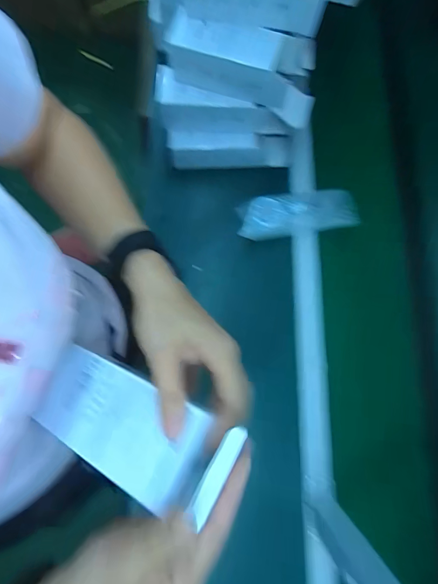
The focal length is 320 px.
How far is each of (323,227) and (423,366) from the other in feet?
0.989

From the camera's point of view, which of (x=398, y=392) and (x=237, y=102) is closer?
(x=237, y=102)

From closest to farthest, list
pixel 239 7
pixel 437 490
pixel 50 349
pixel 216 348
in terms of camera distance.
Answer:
pixel 50 349 < pixel 216 348 < pixel 239 7 < pixel 437 490

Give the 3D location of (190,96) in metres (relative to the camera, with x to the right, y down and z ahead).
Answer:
(-0.047, -0.324, 0.514)

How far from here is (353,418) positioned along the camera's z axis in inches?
23.44

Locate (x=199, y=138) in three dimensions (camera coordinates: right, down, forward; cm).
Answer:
(-3.7, -28.7, 58.2)

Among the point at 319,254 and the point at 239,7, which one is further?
the point at 319,254

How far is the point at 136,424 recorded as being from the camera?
245 mm

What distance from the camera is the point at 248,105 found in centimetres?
52.3

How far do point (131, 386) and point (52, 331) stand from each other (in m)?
0.084

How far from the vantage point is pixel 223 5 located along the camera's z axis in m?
0.425

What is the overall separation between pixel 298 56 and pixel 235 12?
123 mm

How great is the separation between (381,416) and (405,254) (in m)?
0.294

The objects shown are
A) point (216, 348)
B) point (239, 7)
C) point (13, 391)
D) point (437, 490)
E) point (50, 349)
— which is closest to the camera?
point (13, 391)

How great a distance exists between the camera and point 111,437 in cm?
24.8

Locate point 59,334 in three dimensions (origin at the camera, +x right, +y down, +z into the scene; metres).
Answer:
(-0.109, 0.029, 0.217)

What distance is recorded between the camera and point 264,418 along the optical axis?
612mm

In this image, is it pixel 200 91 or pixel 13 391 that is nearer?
pixel 13 391

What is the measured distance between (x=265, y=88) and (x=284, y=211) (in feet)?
0.658

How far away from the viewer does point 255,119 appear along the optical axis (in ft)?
1.813

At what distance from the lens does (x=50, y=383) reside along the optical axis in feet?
0.760

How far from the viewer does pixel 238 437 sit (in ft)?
0.717

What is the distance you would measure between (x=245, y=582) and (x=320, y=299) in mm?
960
